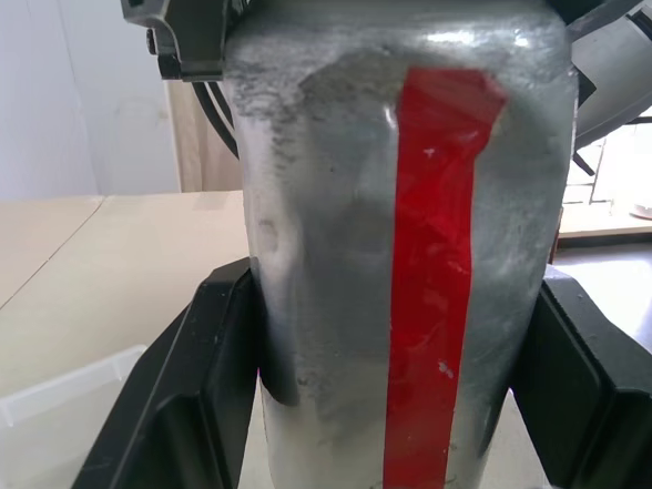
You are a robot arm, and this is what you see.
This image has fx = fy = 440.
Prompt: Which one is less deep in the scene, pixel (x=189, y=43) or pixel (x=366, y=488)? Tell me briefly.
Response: Pixel (x=189, y=43) is in front.

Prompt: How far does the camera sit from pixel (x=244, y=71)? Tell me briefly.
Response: 60 mm or so.

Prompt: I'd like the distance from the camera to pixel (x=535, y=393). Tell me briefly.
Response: About 73 mm from the camera.

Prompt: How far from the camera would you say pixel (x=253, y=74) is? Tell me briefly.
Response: That's 59 mm.

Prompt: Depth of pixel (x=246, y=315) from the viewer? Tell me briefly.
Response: 77 mm or so.

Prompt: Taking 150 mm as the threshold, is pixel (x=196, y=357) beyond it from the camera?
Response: No.

